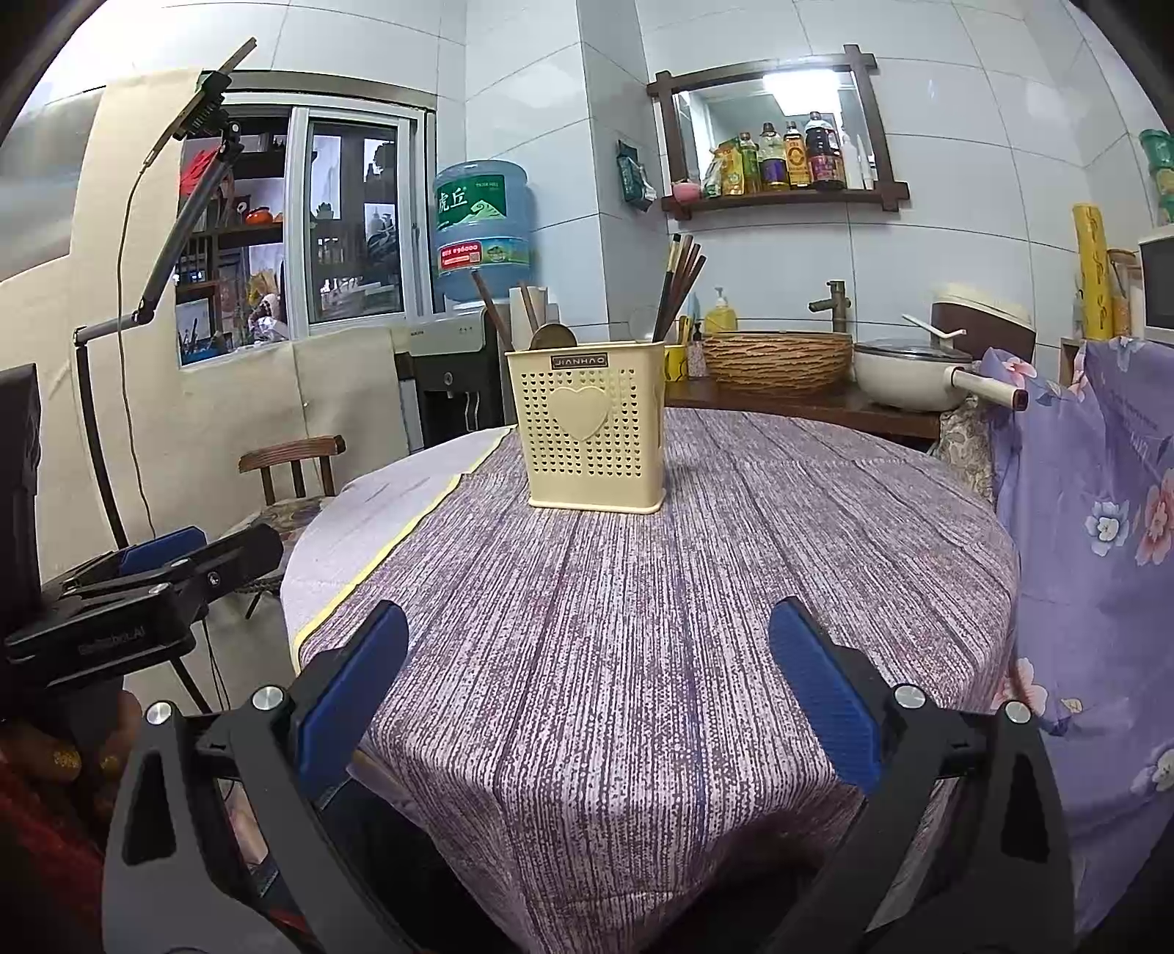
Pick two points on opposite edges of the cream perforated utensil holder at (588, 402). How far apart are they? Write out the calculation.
Actual span ≈ 13.3 cm
Opposite edges: (519, 428), (661, 427)
Apparent span = √((661 - 519)² + (428 - 427)²) = 142 px
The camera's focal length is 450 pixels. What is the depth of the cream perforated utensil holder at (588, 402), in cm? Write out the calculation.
Depth = focal length × actual span / apparent span = 450 × 13.3 / 142 = 42.1 cm
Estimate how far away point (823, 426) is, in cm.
66.7
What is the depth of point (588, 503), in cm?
43.0
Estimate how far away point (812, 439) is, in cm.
59.9
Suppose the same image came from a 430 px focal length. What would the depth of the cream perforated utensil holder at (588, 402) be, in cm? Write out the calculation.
Depth = focal length × actual span / apparent span = 430 × 13.3 / 142 = 40.3 cm
